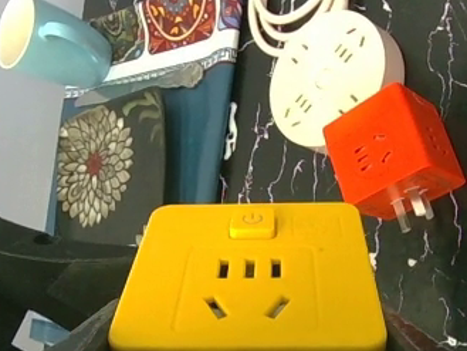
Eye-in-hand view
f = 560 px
If this photo were flipped upside down, would the yellow cube plug appear above the red cube at [393, 168]?
Yes.

Would pushing the red cube at [393, 168] away from the yellow cube plug send it rightward in this image?
Yes.

In a re-render with exponential distance fog, which would show stronger contrast, the yellow cube plug or the round white strip?
The yellow cube plug.

When the red cube at [393, 168] and the yellow cube plug are slid together sideways, which edge of the red cube at [393, 168] makes contact, right or left?
Left.

In a top-to-bottom list of what's in the photo, would the yellow cube plug be placed ahead of the red cube at [393, 168]?
No.

